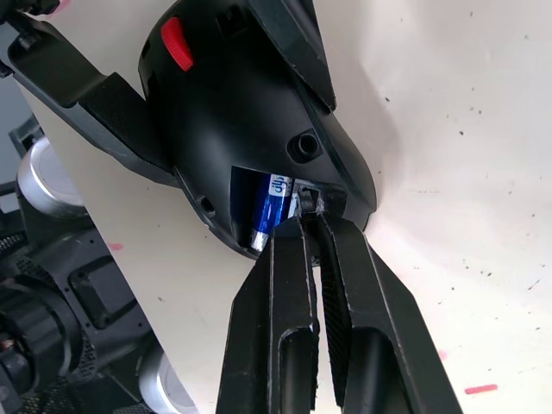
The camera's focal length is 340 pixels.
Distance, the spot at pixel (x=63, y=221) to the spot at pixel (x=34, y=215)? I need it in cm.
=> Approx. 2.7 cm.
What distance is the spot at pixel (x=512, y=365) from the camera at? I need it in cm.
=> Approx. 11.5 cm.
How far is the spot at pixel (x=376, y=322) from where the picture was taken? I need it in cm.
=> Approx. 6.0 cm.
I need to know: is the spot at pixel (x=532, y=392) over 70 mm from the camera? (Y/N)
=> Y.
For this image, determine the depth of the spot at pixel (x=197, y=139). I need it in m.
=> Approx. 0.119 m.
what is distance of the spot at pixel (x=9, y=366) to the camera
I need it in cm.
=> Approx. 24.8 cm.
